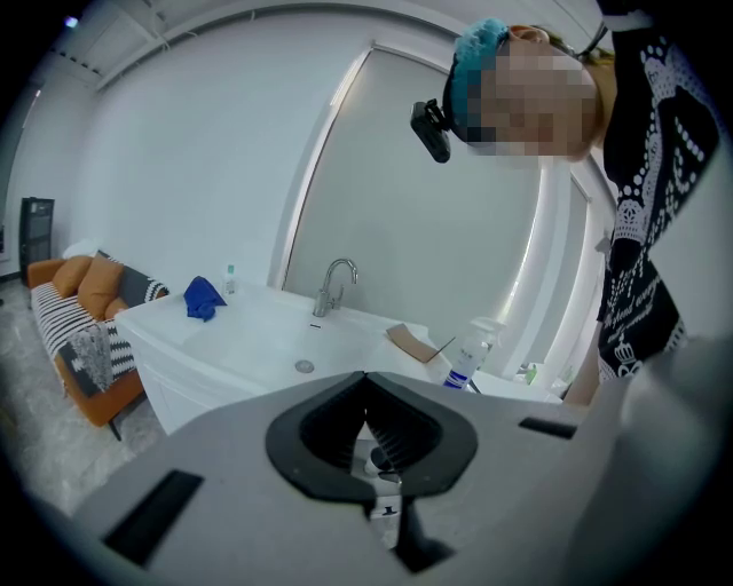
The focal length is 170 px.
closest to lens, pixel (x=281, y=318) or the tall framed panel near (x=424, y=205): Pixel (x=281, y=318)
Euclidean distance pixel (x=281, y=318) to the tall framed panel near (x=424, y=205): 90 cm
pixel (x=436, y=262) camera range: 95 cm
pixel (x=364, y=190) depth estimate: 83 cm
pixel (x=471, y=259) distance from viewpoint: 98 cm
depth to pixel (x=404, y=309): 99 cm
